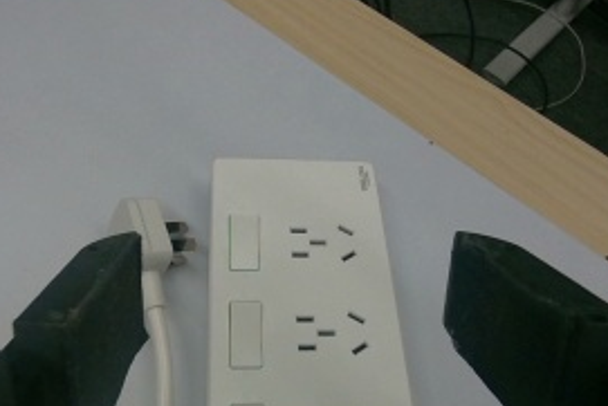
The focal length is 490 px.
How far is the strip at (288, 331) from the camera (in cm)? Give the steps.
True span: about 8.3 cm
Endpoints: (209, 331), (398, 331)
Span in the image = 398 - 209 = 189 px
Distance from the camera = focal length * true span / span in the image = 490 * 8.3 / 189 = 21.5 cm
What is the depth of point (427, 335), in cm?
24.1
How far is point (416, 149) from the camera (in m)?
0.29
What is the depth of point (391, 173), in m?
0.28
